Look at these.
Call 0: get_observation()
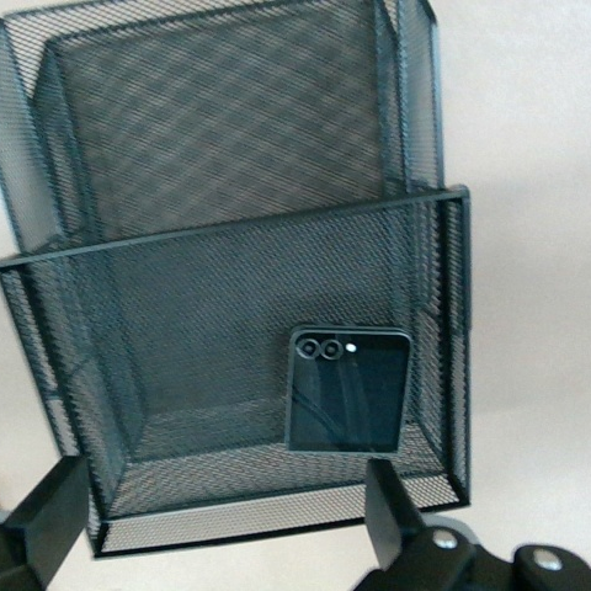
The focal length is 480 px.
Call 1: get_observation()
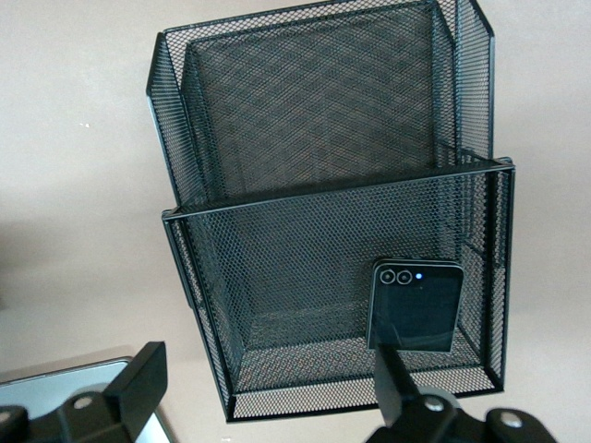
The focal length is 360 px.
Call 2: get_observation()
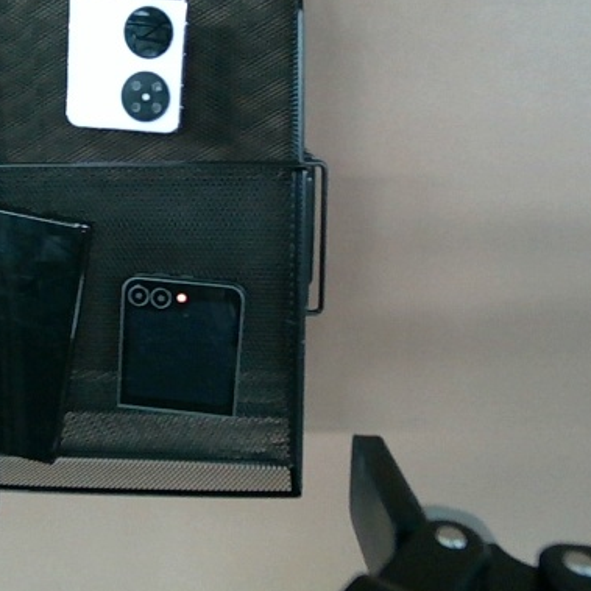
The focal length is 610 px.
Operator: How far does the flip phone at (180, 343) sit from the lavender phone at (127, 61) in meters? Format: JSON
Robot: {"estimate_m": 0.178}
